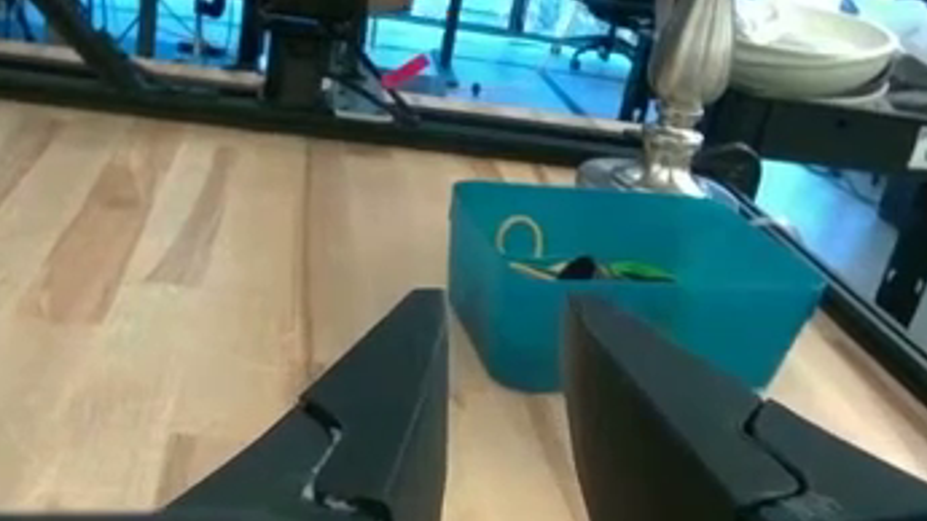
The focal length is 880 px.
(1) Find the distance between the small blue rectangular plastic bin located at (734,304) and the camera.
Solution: I'd estimate 44 cm.
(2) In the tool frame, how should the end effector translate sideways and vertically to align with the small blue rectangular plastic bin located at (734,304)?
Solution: To center the small blue rectangular plastic bin located at (734,304) on the tool axis, the gripper moves 14 cm to the right and 15 cm down.
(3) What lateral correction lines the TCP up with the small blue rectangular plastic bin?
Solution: For the small blue rectangular plastic bin: 14 cm to the right.
